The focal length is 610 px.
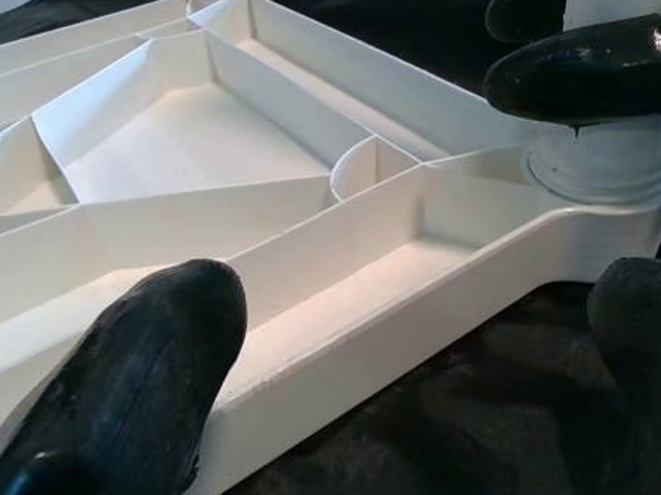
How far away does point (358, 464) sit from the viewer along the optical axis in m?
0.149

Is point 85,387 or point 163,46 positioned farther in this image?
point 163,46

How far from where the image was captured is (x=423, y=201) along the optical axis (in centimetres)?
19.5

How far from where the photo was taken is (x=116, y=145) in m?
0.277

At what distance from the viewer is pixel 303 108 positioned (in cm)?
26.0

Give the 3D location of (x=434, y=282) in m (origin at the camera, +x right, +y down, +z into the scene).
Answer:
(0.026, 0.009, 0.151)

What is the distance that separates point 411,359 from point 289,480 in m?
0.044

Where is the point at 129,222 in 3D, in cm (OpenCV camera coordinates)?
(-6.3, -0.8, 19.4)

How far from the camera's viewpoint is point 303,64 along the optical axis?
1.023 feet

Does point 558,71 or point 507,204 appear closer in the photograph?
point 558,71

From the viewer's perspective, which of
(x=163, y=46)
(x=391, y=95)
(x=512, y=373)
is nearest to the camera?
(x=512, y=373)

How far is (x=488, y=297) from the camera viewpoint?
0.170 m

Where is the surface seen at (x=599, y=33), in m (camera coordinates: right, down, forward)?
(0.066, -0.053, 0.143)

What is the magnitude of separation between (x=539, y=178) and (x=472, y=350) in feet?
0.188

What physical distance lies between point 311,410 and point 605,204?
102 millimetres

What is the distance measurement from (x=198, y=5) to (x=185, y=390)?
1.044ft

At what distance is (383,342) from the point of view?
0.493 ft

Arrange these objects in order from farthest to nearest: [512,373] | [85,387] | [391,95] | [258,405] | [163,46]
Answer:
[163,46] → [391,95] → [512,373] → [258,405] → [85,387]

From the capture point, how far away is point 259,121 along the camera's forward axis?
282mm

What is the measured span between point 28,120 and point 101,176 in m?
0.035

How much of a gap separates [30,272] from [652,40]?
18.2 cm

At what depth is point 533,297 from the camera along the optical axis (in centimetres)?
18.1

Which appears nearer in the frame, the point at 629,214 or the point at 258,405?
the point at 258,405
